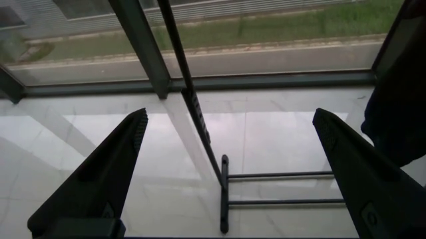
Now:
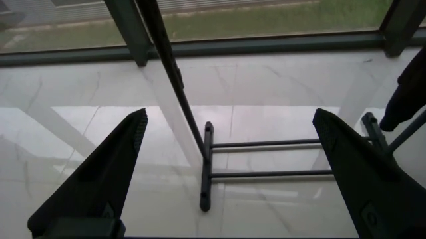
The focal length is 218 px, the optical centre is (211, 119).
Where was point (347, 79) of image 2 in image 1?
[343, 115]
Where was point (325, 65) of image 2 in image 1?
[325, 100]
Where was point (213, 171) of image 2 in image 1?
[230, 199]
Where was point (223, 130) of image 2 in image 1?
[236, 162]
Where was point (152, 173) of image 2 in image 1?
[179, 200]
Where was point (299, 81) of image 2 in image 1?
[302, 116]
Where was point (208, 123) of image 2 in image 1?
[224, 156]
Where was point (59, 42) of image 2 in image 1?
[89, 76]
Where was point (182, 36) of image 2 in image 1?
[198, 72]
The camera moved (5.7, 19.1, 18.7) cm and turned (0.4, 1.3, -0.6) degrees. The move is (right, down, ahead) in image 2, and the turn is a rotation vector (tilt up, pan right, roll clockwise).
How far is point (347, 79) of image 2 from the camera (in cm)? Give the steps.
In image 1: (343, 115)
Lens distortion: small
With the camera's turn undone = (343, 115) rotated by (-0.4, -1.3, 0.6) degrees = (336, 118)
Shift in y = 118 - 79 = 39 px
Pixels from centre = 118 - 119 = -1 px
Depth = (focal length * move down - pixels from centre * move ahead) / shift = (218 * 19.1 - (-1) * 18.7) / 39 = (4163.8 - (-18.7)) / 39 = 4182.5 / 39 = 107.2 cm
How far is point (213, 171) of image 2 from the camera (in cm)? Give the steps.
In image 1: (230, 199)
Lens distortion: small
With the camera's turn undone = (230, 199) rotated by (-0.4, -1.3, 0.6) degrees = (224, 201)
Shift in y = 201 - 171 = 30 px
Pixels from centre = 201 - 119 = 82 px
Depth = (focal length * move down - pixels from centre * move ahead) / shift = (218 * 19.1 - 82 * 18.7) / 30 = (4163.8 - 1533.4) / 30 = 2630.4 / 30 = 87.7 cm
